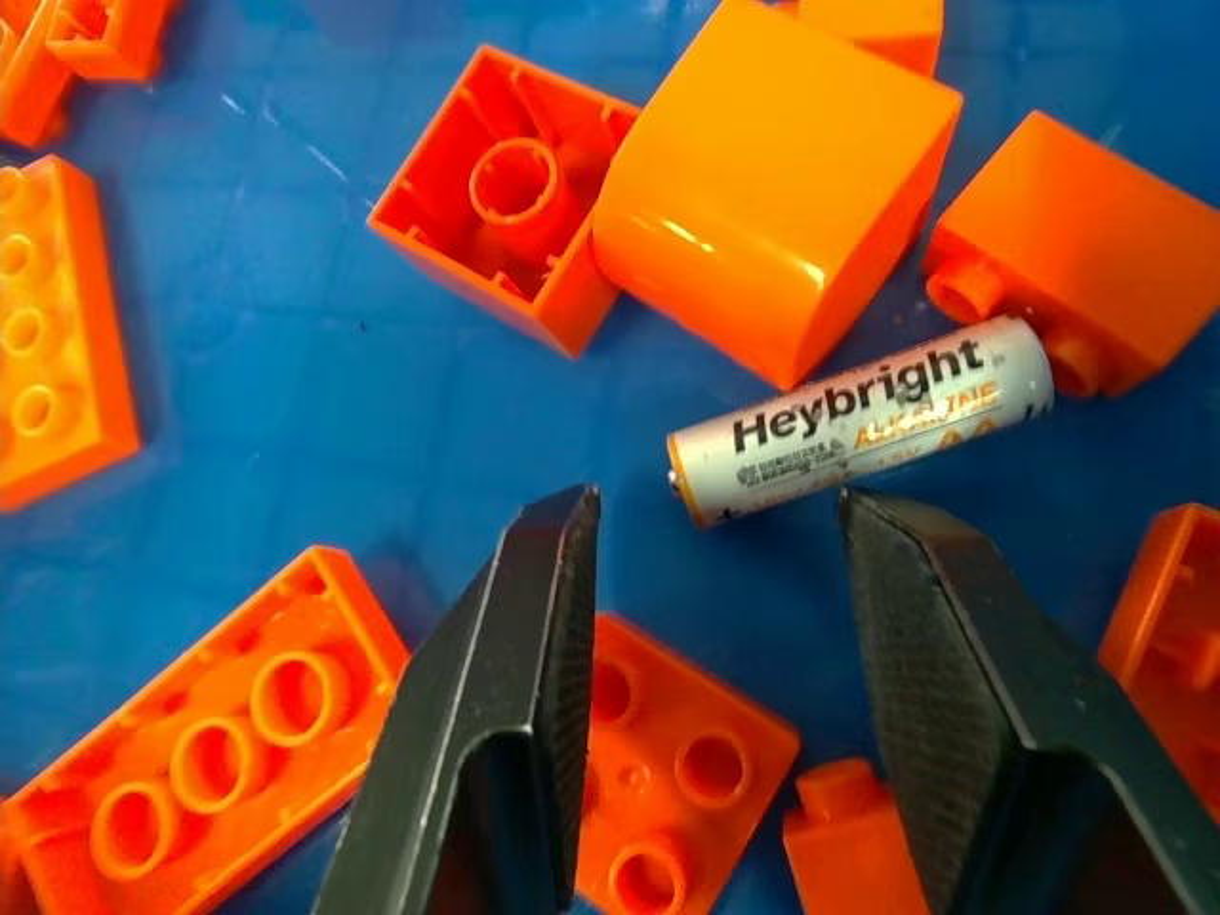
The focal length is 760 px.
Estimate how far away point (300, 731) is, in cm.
10.4
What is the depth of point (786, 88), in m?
0.093
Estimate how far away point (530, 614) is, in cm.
6.9
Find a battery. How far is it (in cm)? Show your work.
Pixel: (862, 422)
Opposite edges: (675, 489), (1045, 356)
Span in the image = sqrt((1045 - 675)^2 + (489 - 356)^2) = 393 px
Actual span: about 5.1 cm
Distance = focal length * actual span / span in the image = 760 * 5.1 / 393 = 9.9 cm
